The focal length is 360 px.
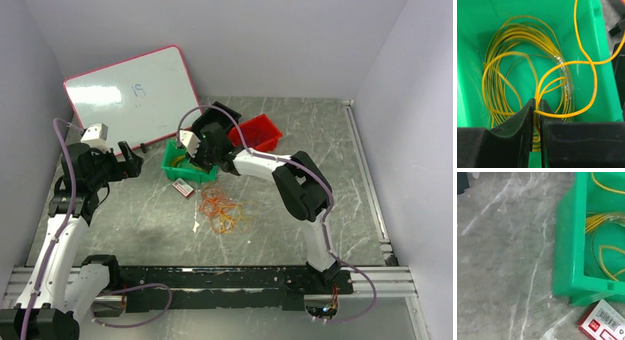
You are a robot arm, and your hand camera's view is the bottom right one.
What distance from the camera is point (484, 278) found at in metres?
0.348

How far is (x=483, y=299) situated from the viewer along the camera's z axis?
0.341 metres

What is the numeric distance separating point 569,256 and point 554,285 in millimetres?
62

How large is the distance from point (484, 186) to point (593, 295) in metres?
0.159

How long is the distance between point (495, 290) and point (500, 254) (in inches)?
1.46

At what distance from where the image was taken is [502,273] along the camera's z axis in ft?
1.164

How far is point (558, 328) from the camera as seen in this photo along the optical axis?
0.354 meters

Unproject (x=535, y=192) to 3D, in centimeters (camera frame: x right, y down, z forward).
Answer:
(-0.5, -6.8, 39.5)

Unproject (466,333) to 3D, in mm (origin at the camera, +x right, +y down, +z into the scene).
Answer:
(-68, 72, 327)

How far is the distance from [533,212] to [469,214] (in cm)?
6.6

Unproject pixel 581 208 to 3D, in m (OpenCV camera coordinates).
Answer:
(0.035, -0.040, 0.312)

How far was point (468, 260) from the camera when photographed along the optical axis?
349 millimetres

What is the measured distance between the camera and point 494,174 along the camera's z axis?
1.269ft

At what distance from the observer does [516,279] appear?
357mm

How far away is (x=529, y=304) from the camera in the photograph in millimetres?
353

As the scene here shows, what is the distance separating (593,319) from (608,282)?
6.7 cm

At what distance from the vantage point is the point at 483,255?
35.5 cm
